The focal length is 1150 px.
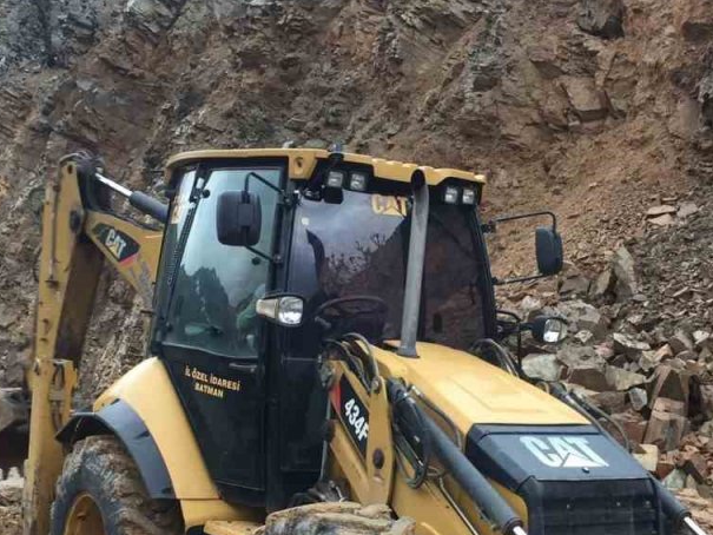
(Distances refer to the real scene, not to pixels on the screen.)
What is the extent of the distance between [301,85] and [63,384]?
1386 cm

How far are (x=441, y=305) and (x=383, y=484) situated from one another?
125 centimetres

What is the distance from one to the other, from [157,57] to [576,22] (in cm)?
904

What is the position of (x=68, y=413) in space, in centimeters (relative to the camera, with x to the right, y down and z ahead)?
(-162, 82, 655)

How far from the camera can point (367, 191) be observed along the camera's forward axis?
5.31 metres

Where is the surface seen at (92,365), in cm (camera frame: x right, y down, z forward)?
(-419, 158, 1855)

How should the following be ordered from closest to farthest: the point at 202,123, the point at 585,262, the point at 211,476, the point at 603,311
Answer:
the point at 211,476
the point at 603,311
the point at 585,262
the point at 202,123

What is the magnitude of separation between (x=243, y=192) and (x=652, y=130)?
425 inches

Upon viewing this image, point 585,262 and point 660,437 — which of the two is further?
point 585,262

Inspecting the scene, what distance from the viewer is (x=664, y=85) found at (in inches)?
590

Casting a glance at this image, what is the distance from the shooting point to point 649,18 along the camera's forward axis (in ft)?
52.3

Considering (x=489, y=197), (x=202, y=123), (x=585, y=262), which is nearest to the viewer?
(x=585, y=262)

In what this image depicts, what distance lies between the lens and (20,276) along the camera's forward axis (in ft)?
70.5

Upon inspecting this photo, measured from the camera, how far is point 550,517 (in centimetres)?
397

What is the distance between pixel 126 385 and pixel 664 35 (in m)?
11.5

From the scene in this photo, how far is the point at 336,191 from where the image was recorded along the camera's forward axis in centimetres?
522

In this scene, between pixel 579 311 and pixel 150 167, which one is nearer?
pixel 579 311

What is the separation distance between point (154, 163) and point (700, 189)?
11.0 metres

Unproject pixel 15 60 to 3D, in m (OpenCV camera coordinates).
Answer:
(-7.72, -4.67, 27.14)

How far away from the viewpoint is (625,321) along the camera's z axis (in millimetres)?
10180

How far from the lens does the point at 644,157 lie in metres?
14.5

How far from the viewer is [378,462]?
14.7 feet

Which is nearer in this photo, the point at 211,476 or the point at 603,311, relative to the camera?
the point at 211,476
